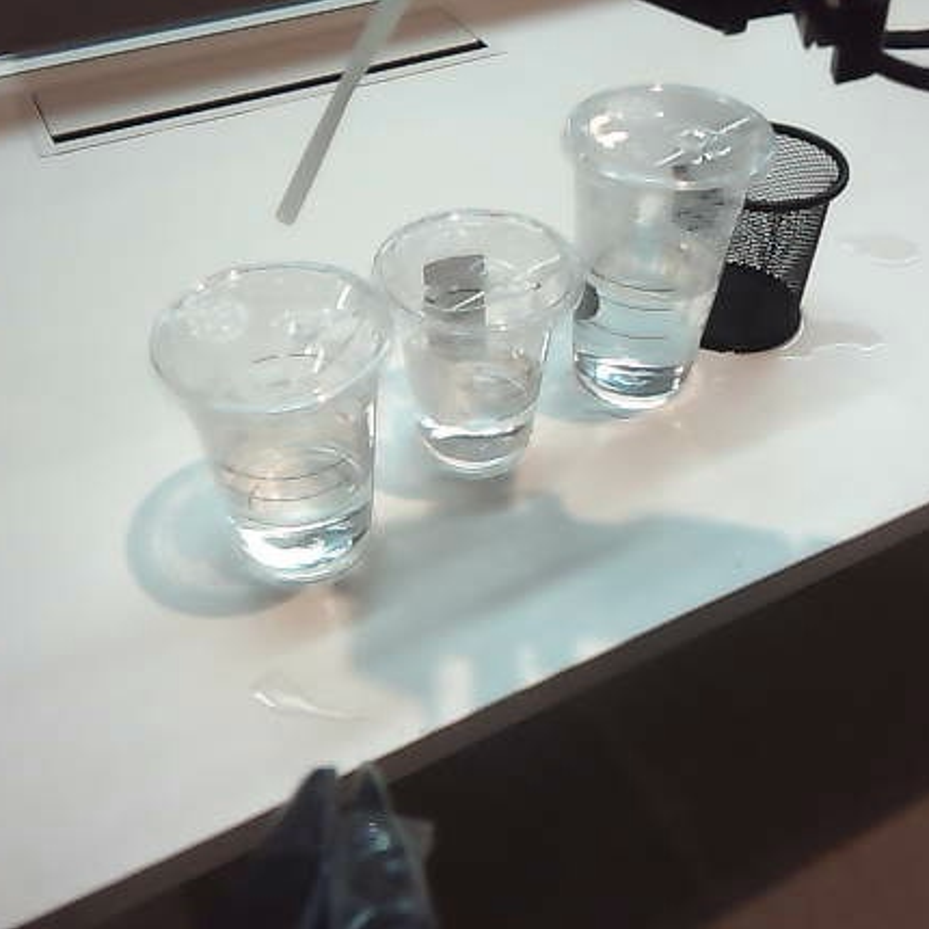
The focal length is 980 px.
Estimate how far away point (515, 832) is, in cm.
113.0
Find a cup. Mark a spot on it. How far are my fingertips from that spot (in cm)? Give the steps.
Where the fingertips would meet: at (343, 808), depth ≈ 9.5 cm
Cup: at (271, 353), depth ≈ 38.2 cm
Ahead = object depth − fingertip depth = 38.2 − 9.5 = 28.7 cm
Right of the fingertips ≈ -5.6 cm
Down from the fingertips ≈ -6.2 cm
Distance = √(ahead² + right² + down²) = √(28.7² + (-5.6)² + (-6.2)²) = 29.9 cm
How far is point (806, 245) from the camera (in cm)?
52.7
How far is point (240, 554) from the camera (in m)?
0.461
